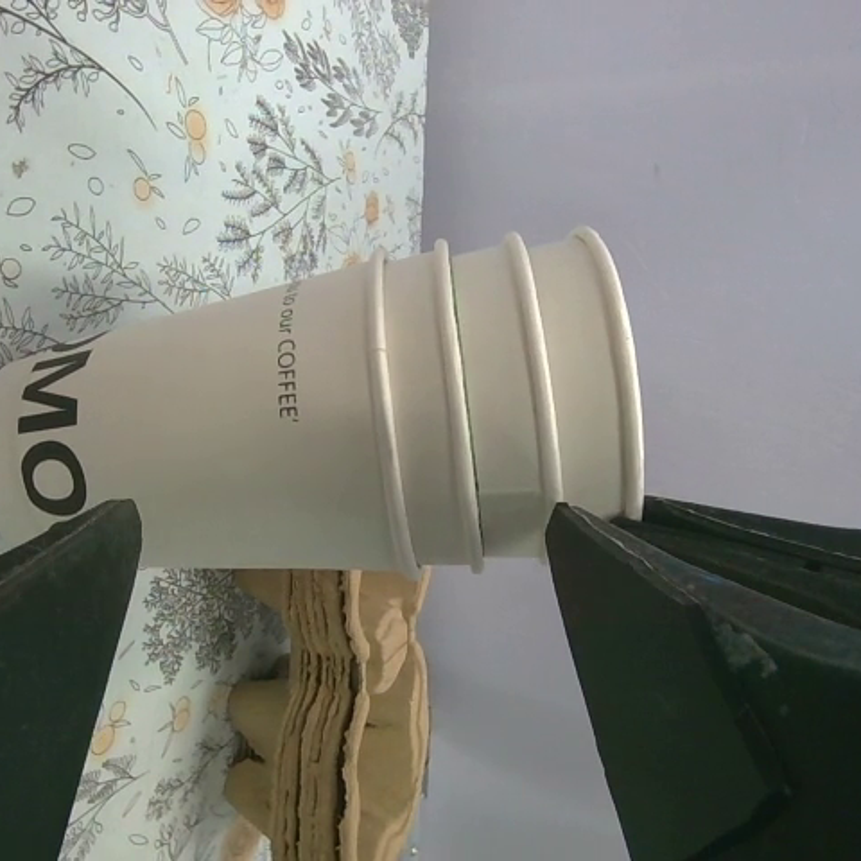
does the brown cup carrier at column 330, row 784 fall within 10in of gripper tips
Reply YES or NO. YES.
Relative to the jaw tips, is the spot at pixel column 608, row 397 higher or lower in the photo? Higher.
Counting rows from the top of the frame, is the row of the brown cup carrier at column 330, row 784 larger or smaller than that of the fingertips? Larger.
